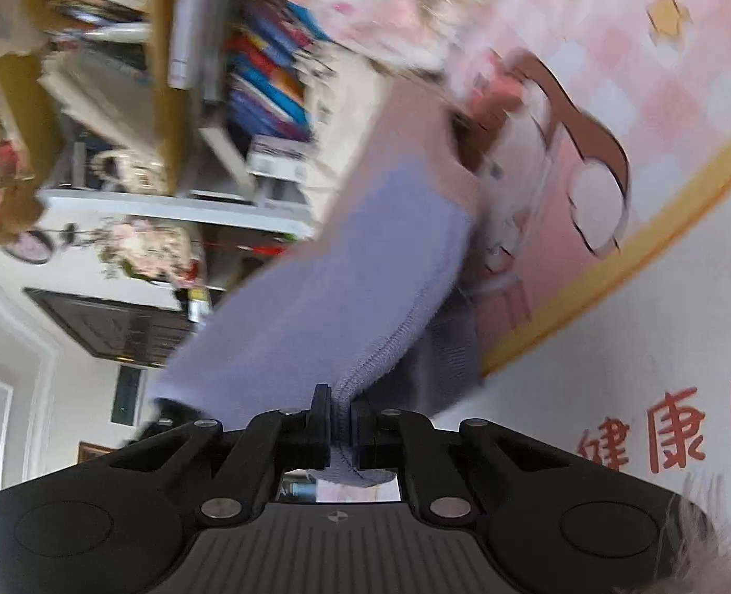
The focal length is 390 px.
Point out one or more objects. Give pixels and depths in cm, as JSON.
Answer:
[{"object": "cartoon bear", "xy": [583, 163], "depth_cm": 16.0}]

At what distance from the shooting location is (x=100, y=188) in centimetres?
56.6

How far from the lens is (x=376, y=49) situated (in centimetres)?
32.1

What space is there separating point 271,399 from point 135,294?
66.43 inches

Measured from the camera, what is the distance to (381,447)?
0.302ft

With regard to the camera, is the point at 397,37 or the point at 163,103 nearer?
the point at 397,37

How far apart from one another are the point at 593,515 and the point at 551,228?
0.533 feet

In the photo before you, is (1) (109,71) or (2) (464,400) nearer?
(2) (464,400)

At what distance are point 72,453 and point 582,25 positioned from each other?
2.969m

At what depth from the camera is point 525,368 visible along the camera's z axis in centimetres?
19.0

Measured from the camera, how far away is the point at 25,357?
5.661 feet

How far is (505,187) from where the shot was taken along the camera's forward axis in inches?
8.98

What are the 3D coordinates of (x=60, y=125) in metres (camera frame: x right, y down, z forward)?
(-0.568, -0.333, 0.516)

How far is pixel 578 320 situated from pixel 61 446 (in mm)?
2904

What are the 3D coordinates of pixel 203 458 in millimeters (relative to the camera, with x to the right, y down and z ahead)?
(-34, 35, 73)

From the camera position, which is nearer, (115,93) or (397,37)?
(397,37)

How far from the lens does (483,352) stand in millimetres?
231

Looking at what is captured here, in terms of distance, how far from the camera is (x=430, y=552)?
0.046m
